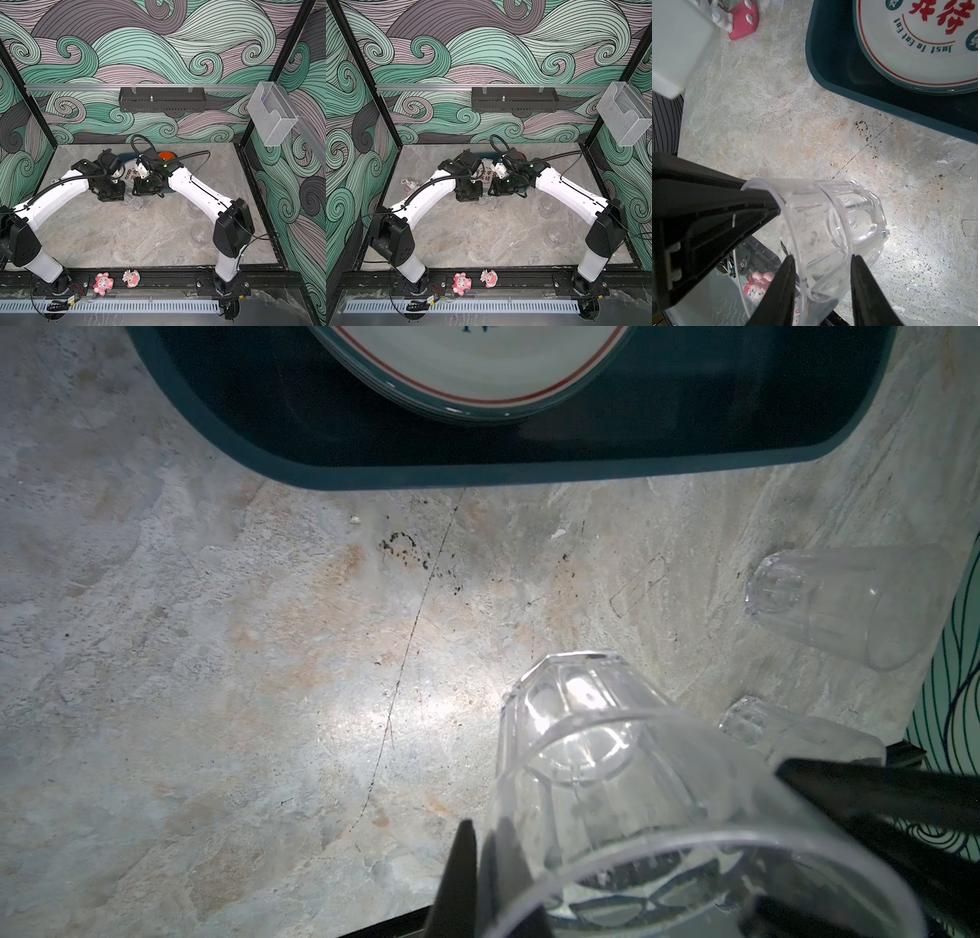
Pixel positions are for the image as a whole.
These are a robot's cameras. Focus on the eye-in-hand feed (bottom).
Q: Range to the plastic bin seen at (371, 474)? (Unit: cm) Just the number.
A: 13.1
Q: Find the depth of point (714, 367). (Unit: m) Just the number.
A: 0.234
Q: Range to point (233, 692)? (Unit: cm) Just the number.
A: 20.6
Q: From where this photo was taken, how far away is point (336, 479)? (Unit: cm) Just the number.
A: 12.8
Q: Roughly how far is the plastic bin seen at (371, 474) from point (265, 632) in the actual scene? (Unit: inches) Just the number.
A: 4.9
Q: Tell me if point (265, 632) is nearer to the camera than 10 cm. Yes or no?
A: no
